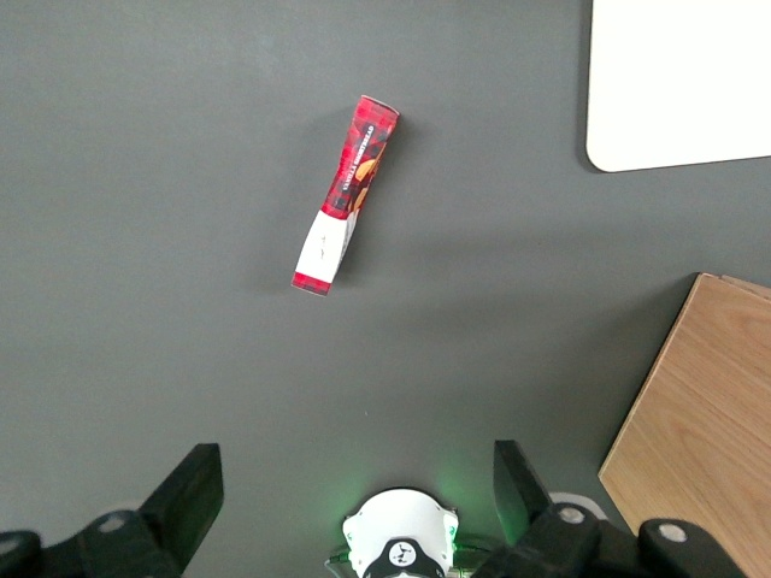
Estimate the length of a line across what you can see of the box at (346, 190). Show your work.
Real size ≈ 22.2 cm
Edge pixels: (307, 289), (381, 103)
Apparent size = sqrt((381 - 307)^2 + (289 - 103)^2) = 200 px
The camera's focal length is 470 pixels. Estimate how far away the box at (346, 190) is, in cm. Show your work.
Depth = focal length * real size / apparent size = 470 * 22.2 / 200 = 52.2 cm
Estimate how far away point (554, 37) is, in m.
0.522
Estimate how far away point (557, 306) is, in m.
0.631
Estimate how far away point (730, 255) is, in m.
0.614
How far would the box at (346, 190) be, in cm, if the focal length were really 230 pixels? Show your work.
Depth = focal length * real size / apparent size = 230 * 22.2 / 200 = 25.5 cm
